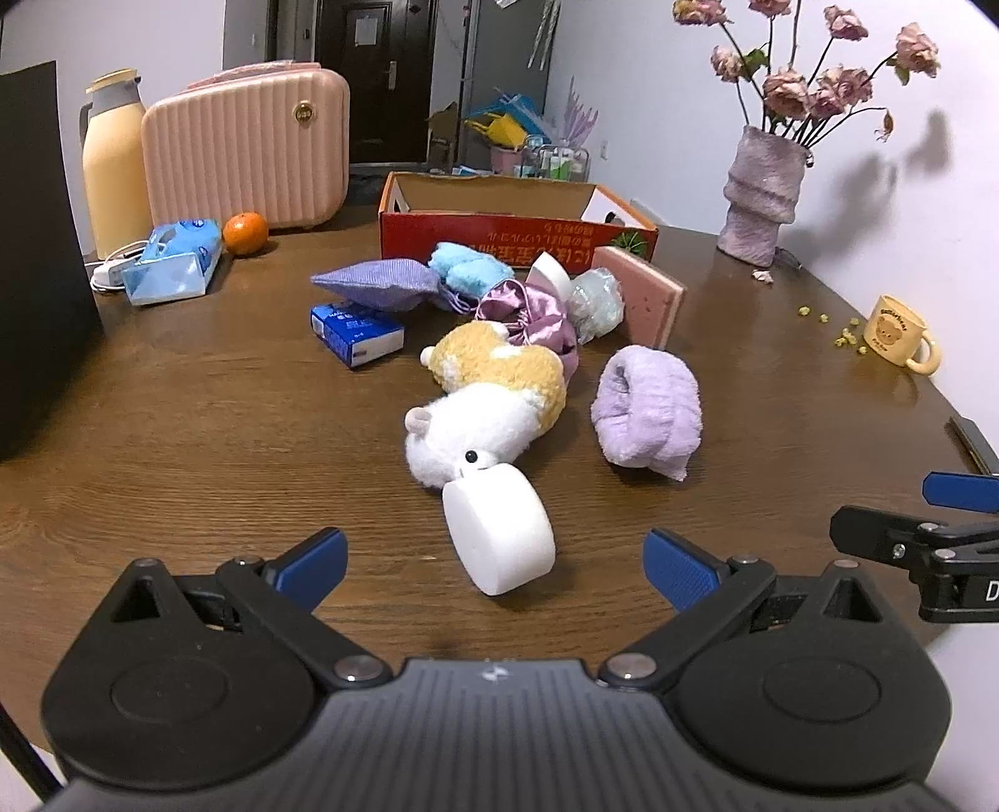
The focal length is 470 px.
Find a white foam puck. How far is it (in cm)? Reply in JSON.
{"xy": [494, 514], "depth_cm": 20.3}
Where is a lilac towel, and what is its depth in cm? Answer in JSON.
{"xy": [647, 407], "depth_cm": 27.8}
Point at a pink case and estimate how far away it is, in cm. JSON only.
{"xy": [255, 136], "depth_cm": 48.1}
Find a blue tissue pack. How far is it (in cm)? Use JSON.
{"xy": [359, 333], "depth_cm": 35.3}
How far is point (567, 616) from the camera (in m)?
0.226
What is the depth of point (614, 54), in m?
1.559
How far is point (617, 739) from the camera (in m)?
0.045
